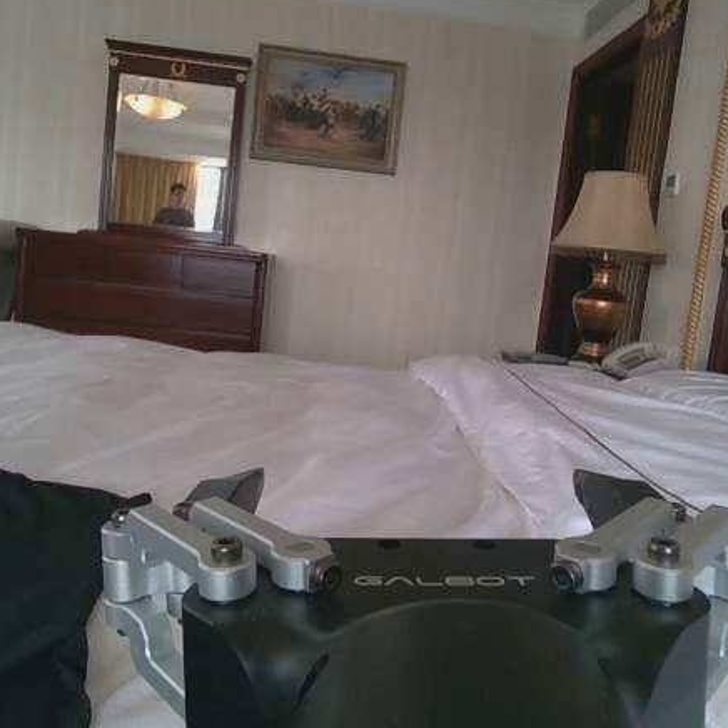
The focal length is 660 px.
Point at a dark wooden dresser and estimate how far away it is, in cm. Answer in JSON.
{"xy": [166, 286], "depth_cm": 314.6}
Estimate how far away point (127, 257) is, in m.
3.114
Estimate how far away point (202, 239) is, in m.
3.579
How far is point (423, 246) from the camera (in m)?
3.751
